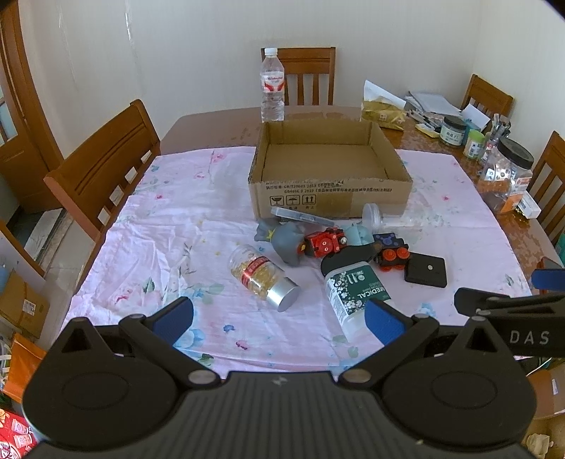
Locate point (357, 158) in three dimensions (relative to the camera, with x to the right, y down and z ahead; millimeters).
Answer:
(169, -170, 534)

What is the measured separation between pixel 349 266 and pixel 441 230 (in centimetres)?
21.8

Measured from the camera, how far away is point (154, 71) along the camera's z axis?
46.78 inches

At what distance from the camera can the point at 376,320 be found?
0.406 feet

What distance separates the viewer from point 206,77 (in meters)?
1.259

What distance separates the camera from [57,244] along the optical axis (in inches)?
57.07

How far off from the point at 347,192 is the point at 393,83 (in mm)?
1350

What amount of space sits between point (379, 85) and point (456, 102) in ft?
1.936

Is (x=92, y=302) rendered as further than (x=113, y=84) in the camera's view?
No

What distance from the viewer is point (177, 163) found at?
57.0 cm

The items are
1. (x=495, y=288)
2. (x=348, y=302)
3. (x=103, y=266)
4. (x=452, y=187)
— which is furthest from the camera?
(x=452, y=187)

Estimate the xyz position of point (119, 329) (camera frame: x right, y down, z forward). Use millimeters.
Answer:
(-61, 35, 82)

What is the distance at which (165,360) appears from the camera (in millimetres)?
65

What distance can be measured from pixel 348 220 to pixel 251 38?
1.260 metres

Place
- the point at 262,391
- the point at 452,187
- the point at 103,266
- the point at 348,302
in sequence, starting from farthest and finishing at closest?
the point at 452,187, the point at 103,266, the point at 348,302, the point at 262,391

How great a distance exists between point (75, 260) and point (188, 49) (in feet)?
4.874

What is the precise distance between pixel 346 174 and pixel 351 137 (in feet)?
0.458

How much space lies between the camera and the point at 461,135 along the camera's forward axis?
0.573 m

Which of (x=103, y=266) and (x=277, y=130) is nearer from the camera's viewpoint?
(x=103, y=266)

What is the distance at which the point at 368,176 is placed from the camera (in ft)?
1.562

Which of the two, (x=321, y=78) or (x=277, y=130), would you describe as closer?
(x=277, y=130)

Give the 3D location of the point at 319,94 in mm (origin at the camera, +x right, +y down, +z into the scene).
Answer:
(218, -790, 1290)

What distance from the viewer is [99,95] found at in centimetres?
123.1
